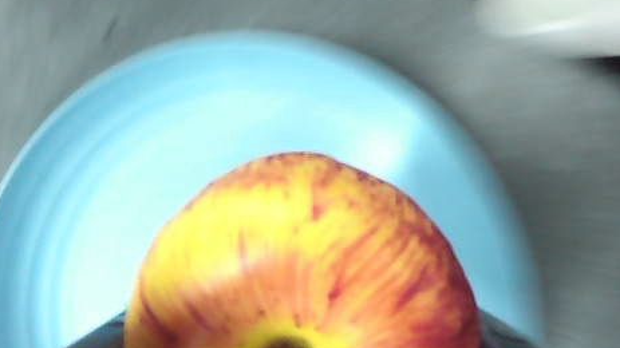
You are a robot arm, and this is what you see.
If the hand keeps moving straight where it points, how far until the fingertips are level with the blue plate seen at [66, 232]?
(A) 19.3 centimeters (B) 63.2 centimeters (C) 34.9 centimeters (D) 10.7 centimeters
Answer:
D
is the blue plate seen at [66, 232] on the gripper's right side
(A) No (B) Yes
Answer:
A
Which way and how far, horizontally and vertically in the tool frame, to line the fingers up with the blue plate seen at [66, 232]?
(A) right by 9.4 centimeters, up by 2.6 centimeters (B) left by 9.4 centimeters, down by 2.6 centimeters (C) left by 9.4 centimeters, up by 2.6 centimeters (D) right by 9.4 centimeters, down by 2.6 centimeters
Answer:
B
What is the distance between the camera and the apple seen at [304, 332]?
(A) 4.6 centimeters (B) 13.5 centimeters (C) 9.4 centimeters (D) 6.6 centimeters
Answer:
C
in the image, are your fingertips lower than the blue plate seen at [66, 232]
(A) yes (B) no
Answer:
A
